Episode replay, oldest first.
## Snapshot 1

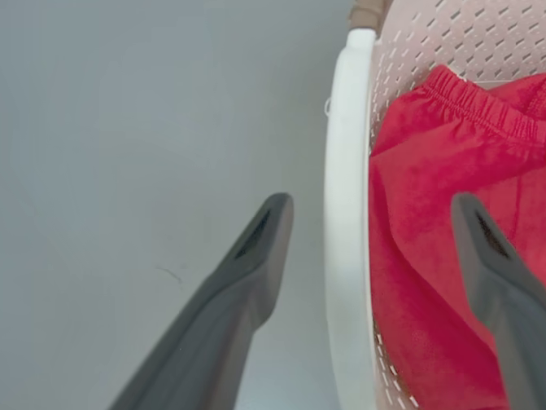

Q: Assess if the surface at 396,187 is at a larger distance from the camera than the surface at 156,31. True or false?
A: false
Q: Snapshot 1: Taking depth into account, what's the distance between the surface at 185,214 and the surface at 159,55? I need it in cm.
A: 10
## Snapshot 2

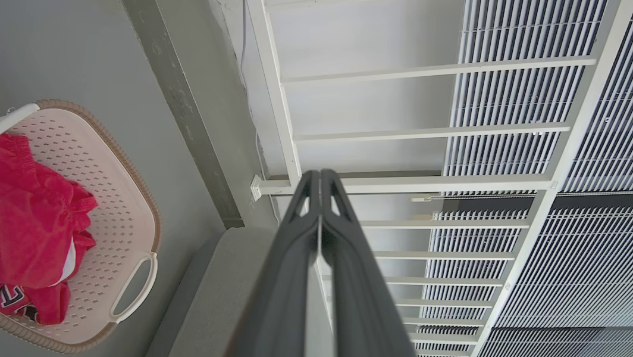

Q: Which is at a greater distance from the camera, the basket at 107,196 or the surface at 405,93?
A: surface at 405,93
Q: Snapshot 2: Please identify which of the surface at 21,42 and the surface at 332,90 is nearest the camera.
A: surface at 21,42
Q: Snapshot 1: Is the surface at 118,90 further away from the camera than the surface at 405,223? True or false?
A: true
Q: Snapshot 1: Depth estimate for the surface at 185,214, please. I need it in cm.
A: 25
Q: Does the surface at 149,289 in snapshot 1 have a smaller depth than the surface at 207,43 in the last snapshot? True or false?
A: true
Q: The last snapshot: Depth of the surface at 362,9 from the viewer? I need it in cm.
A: 87
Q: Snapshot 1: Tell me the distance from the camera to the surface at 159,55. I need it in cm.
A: 26
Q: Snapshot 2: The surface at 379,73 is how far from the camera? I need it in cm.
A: 74
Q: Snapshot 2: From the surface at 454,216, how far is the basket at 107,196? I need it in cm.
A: 108
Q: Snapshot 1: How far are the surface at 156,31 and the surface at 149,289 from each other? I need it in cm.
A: 16
